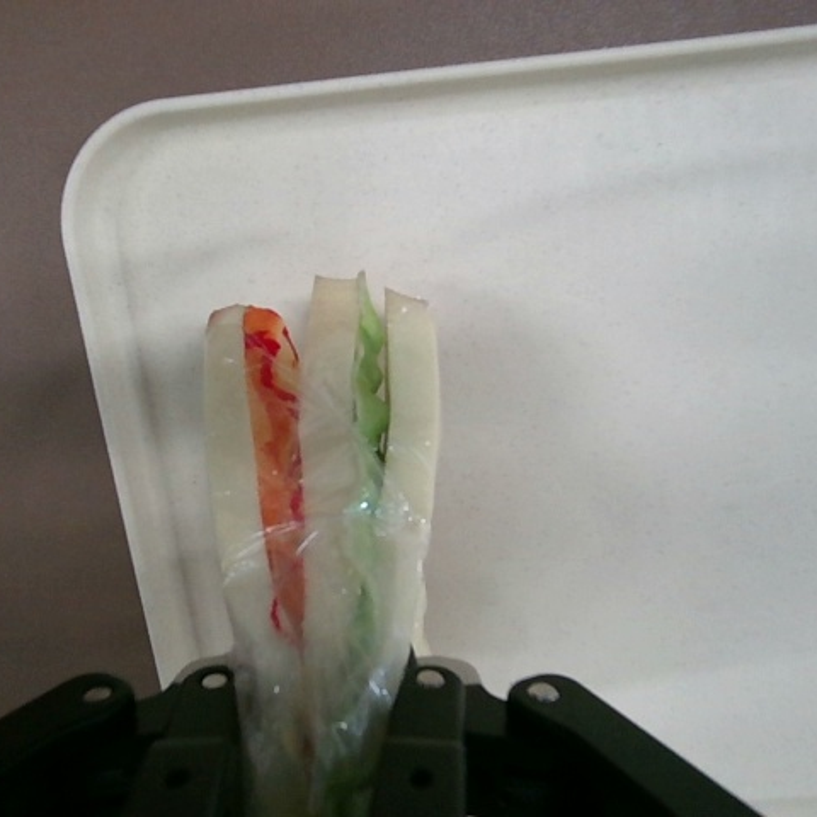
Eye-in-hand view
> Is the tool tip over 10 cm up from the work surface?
No.
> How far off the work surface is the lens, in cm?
19.9 cm.
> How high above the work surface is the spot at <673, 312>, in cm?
0.0 cm.
